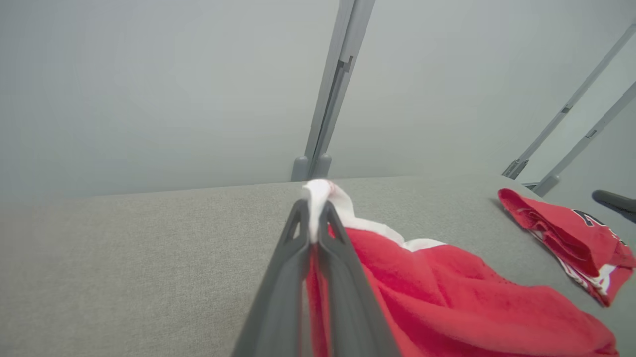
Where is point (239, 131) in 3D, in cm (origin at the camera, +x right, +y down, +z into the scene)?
(-16.9, -9.1, 53.7)

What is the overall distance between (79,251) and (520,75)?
1052 mm

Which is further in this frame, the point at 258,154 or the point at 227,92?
the point at 258,154

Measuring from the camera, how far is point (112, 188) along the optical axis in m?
0.513

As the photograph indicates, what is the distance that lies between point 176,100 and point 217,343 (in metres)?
0.408

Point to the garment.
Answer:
(472,303)

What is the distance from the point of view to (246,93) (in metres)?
0.488

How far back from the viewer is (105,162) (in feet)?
1.544

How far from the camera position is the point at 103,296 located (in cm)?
20.0

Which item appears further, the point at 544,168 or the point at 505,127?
the point at 544,168

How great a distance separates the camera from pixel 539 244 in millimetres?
381

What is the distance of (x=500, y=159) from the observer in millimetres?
975

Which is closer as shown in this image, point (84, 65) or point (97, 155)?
point (84, 65)

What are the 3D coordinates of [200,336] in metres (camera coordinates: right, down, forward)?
(-0.093, 0.132, 0.193)

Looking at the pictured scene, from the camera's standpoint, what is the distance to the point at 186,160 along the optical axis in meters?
0.534

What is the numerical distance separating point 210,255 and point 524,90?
3.292 ft

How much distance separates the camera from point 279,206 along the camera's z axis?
0.332 m

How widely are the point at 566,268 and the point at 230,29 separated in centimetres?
64.5
